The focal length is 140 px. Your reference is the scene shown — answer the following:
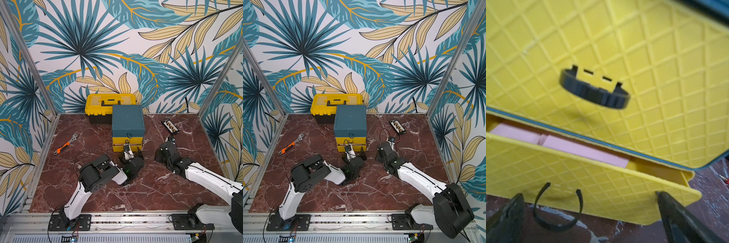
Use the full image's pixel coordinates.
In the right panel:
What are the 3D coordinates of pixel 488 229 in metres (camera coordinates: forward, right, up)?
(0.057, -0.056, -0.048)

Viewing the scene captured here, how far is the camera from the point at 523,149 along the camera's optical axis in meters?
0.07

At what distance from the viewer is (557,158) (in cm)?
7.7

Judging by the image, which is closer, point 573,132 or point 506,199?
point 573,132

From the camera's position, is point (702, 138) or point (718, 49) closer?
point (718, 49)

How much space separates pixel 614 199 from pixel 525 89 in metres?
0.10

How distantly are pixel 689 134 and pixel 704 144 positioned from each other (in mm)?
14

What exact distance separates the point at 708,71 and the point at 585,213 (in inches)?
5.14

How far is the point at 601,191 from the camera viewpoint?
10.0cm

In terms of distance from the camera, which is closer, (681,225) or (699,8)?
(699,8)

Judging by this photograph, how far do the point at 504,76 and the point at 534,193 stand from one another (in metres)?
0.08

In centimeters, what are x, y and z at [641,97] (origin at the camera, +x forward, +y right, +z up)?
(7.0, 1.6, 1.1)

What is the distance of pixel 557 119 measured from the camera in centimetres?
7.5

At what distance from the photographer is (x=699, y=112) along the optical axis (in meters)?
0.08

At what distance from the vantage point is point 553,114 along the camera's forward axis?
0.07 meters

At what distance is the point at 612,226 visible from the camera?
0.428 ft

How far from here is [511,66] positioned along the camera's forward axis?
0.06m
